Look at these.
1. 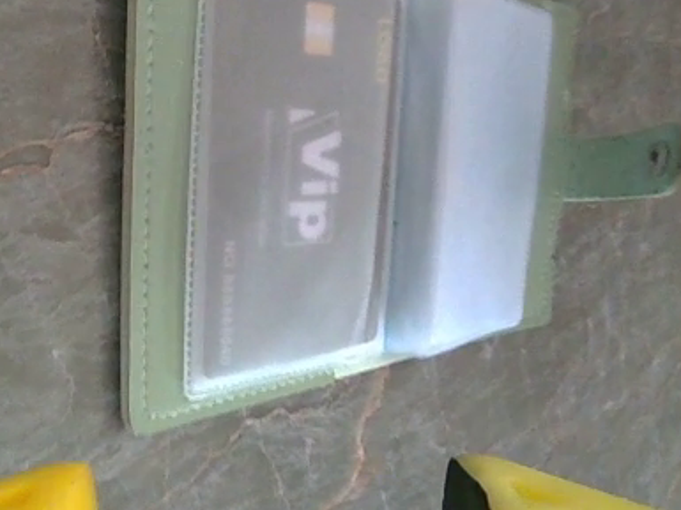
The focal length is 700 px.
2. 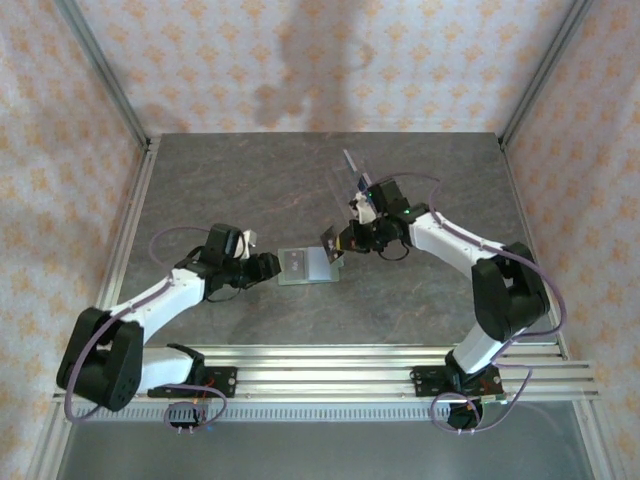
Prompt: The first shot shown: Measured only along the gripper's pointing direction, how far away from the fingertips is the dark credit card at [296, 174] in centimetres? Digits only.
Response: 7.4

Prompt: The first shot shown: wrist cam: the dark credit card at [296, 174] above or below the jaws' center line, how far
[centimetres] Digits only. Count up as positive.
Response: 1.8

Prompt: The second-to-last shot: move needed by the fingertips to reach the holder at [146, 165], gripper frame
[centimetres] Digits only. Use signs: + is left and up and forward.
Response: 2.4, 2.7, 5.5

